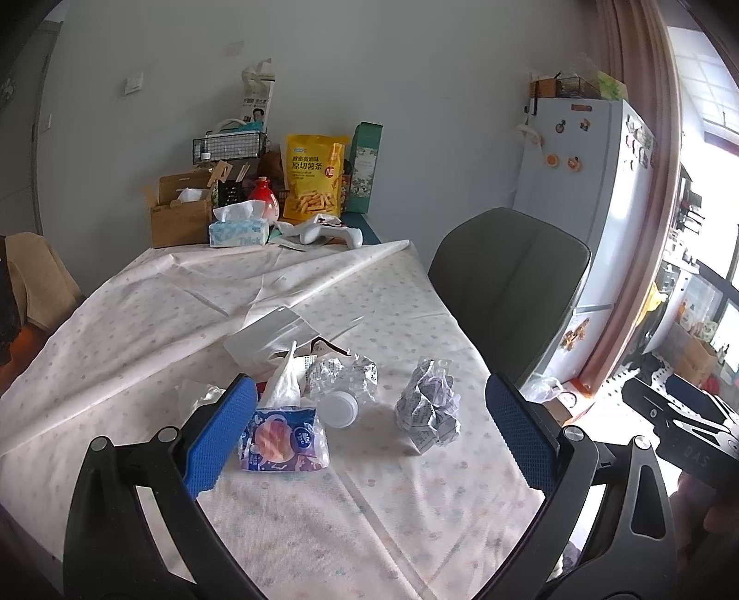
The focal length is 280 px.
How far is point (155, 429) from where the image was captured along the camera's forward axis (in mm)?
196

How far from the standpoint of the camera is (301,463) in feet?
0.639

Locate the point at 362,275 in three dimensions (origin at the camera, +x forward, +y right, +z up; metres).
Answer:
(0.550, -0.013, 0.039)

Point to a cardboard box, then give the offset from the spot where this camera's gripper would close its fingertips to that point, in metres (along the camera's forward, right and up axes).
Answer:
(179, 217), offset (0.428, -0.457, 0.224)

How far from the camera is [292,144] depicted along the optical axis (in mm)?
775

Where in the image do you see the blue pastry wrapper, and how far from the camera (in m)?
[281, 439], 0.201 m

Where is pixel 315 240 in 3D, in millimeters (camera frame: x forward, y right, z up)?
(703, -134, 139)

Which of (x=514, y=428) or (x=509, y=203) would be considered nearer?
(x=514, y=428)

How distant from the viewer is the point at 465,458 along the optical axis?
22.6cm

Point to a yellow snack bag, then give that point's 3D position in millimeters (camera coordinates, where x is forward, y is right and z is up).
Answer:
(313, 177), at (818, -171, 369)

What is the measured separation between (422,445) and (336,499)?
0.295 feet

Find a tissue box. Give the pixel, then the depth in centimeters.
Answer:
(238, 232), 58.6 centimeters

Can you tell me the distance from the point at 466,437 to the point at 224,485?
0.758 feet

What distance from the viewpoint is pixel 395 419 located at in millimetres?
266

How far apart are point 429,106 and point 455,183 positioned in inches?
14.02

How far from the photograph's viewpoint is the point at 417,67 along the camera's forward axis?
0.852 metres

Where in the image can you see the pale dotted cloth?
(370,508)

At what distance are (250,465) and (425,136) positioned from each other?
3.878ft

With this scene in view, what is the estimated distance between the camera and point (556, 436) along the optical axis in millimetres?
63

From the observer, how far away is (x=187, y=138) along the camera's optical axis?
2.674 ft

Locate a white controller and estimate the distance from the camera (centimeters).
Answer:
(328, 230), 66.7 centimeters

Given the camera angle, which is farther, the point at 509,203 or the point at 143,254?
the point at 509,203

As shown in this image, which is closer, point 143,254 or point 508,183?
point 143,254
